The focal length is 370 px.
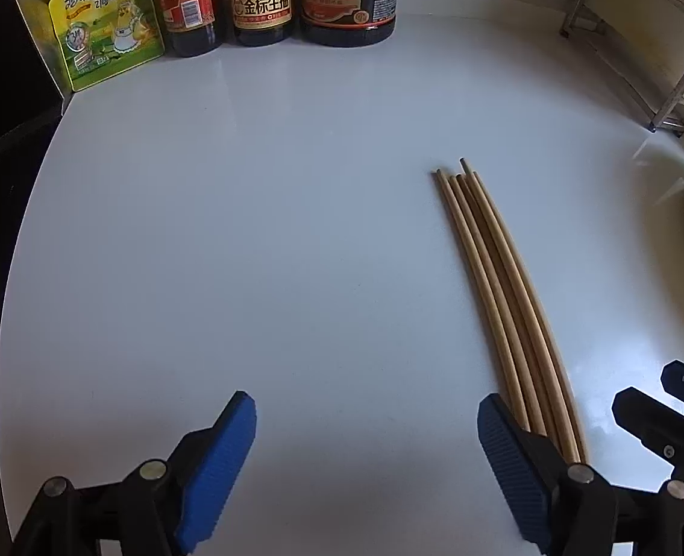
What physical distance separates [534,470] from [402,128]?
25.1 cm

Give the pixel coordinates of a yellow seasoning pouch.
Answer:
(106,12)

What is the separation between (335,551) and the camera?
143 millimetres

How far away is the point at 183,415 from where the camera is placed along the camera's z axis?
172mm

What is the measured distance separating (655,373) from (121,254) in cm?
37.2

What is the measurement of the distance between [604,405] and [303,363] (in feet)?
0.593

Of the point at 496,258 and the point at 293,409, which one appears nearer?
the point at 293,409

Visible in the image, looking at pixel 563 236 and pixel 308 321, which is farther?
pixel 563 236

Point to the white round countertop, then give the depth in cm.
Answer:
(260, 236), 21.9 cm

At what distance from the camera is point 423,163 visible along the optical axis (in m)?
0.248

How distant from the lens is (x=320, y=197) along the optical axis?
232 mm

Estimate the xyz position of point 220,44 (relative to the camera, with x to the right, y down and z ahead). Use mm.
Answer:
(-135, -255, 330)

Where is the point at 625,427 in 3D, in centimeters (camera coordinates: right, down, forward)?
(11.9, 6.2, 11.3)

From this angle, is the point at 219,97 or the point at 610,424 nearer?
the point at 610,424

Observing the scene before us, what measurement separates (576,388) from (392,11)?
36.8 centimetres

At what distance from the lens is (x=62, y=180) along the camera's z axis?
0.249m

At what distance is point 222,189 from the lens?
236mm

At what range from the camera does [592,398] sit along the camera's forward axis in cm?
17.4

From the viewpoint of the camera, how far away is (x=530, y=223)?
22.7 cm
